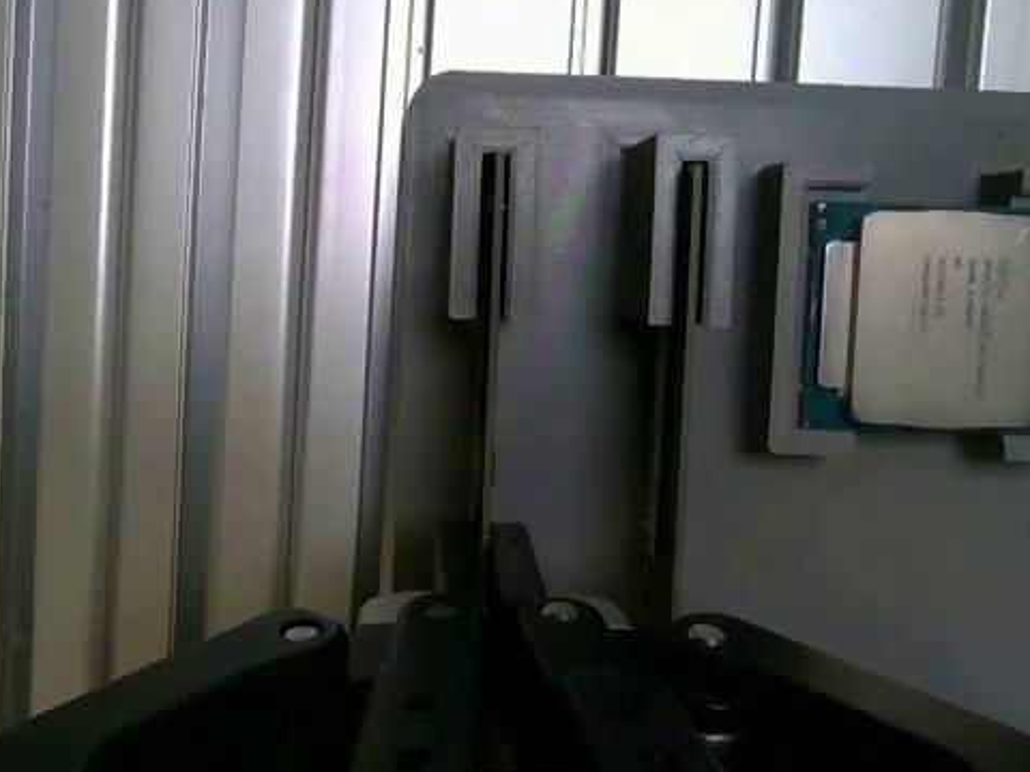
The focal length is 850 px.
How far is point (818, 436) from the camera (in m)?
0.165
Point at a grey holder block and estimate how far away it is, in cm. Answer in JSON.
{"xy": [807, 185], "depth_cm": 16.3}
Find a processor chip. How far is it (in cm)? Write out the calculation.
Pixel: (951, 318)
Edges: (943, 428), (957, 210)
Apparent span = sqrt((957 - 943)^2 + (428 - 210)^2) = 218 px
Actual span ≈ 4.2 cm
Depth = focal length * actual span / apparent span = 850 * 4.2 / 218 = 16.4 cm
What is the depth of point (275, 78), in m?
0.181
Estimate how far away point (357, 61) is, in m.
0.181
